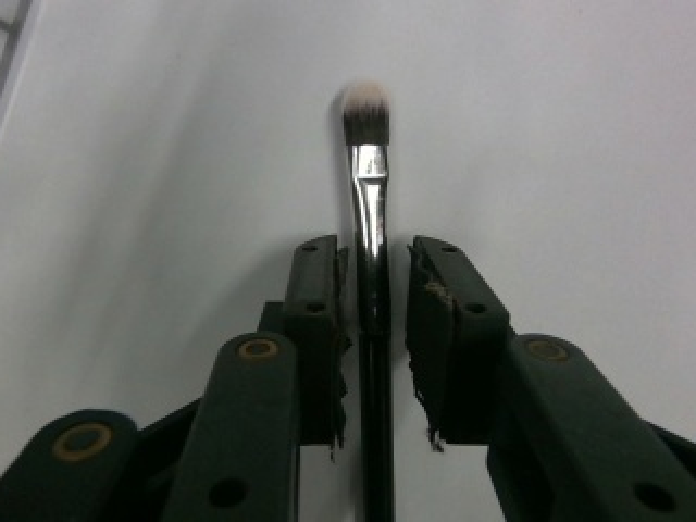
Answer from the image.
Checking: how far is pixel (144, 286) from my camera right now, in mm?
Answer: Pixel (144, 286) is at a depth of 107mm.
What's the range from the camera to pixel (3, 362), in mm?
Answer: Pixel (3, 362) is at a depth of 107mm.
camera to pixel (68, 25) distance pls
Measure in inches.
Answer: The camera sees pixel (68, 25) at a depth of 3.9in.
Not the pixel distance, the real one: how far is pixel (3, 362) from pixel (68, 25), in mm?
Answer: Measured point to point, pixel (3, 362) and pixel (68, 25) are 78mm apart.
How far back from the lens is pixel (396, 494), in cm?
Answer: The camera is separated from pixel (396, 494) by 11.5cm.
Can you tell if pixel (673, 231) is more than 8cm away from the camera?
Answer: Yes
